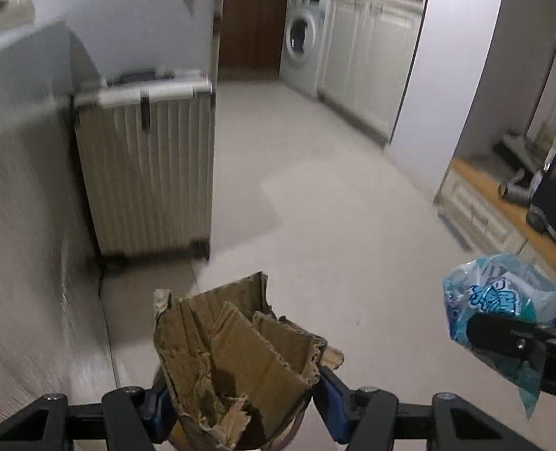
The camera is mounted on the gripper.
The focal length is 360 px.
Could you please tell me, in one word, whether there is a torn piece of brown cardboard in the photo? Yes
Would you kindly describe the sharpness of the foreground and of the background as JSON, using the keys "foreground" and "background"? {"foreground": "fairly sharp", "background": "slightly soft"}
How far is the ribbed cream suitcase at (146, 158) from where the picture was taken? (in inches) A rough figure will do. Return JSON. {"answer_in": 33}
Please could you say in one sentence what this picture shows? Black gripper parts hold a crumpled, torn piece of brown cardboard above a pale floor, with a blue and clear crinkled wrapper at the right, and a ribbed suitcase and a washing machine further back.
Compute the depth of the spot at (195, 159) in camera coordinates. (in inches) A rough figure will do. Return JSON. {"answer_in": 35}
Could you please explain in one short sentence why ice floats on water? Ice floats because it is less dense than liquid water.
